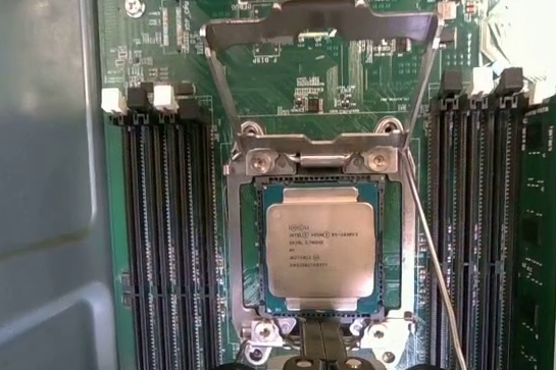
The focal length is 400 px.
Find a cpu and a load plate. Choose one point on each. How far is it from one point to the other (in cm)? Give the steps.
Cpu: pixel (321, 246), depth ≈ 16.1 cm
Load plate: pixel (321, 18), depth ≈ 9.9 cm
Gap across the image ≈ 6.2 cm
Depth gap = 16.1 − 9.9 = 6.2 cm
Straight-line distance = √(gap across the image² + depth gap²) = √(6.2² + 6.2²) = 8.8 cm
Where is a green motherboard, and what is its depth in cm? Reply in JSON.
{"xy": [300, 89], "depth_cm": 16.3}
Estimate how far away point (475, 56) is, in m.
0.16
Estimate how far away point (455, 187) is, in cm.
15.9
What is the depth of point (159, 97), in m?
0.15
